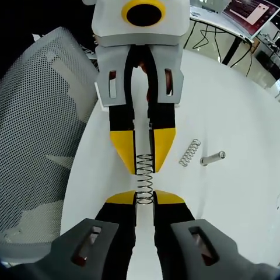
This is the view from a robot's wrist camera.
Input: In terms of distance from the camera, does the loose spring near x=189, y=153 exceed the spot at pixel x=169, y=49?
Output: yep
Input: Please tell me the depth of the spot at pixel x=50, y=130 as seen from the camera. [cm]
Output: 17.7
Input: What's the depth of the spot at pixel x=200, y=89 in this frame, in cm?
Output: 25.8
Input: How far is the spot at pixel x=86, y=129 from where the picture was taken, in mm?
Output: 219
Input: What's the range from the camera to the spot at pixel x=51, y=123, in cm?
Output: 17.7
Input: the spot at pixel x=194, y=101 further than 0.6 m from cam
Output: nope
